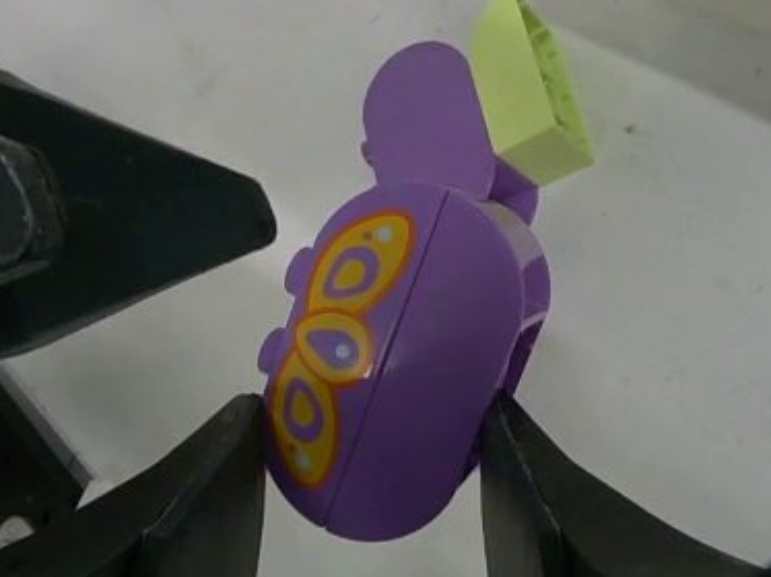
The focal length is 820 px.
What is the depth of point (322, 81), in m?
0.31
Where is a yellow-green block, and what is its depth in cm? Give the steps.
Location: (526, 91)
Opposite edges: (493, 3), (554, 180)
Span in the image = √((554 − 493)² + (180 − 3)²) = 187 px
Real span ≈ 5.4 cm
Depth = focal length × real span / span in the image = 820 × 5.4 / 187 = 23.7 cm
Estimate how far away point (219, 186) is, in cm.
15.4
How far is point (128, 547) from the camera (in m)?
0.08
